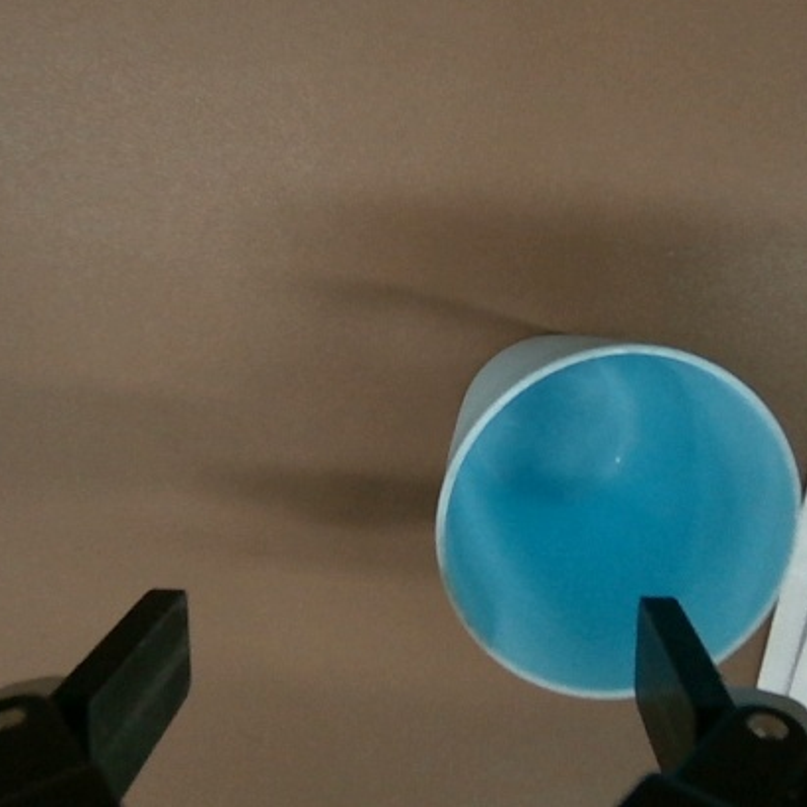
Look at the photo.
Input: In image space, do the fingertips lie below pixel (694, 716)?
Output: No.
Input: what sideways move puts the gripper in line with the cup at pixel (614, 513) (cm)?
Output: Should be 5.5 centimetres right.
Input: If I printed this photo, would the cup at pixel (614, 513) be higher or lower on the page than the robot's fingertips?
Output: The cup at pixel (614, 513) is higher in the photo.
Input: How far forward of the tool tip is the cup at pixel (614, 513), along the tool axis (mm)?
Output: About 61 millimetres along the axis.
